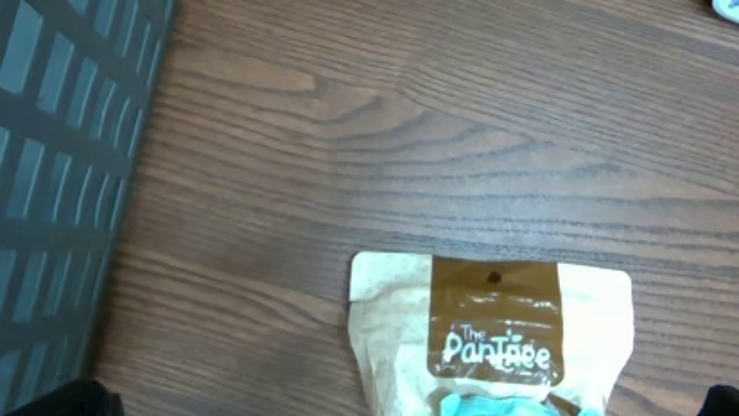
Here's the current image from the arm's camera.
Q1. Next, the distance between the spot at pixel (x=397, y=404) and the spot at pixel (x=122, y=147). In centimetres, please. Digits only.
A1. 18.2

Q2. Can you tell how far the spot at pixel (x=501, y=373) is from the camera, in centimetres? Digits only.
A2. 28.8

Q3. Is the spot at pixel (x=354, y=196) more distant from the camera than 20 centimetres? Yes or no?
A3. Yes

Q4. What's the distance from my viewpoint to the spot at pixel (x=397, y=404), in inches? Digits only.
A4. 11.4

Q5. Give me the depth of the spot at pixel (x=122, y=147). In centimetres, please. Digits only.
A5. 27.9

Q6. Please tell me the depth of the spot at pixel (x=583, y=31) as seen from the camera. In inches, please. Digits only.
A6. 13.8

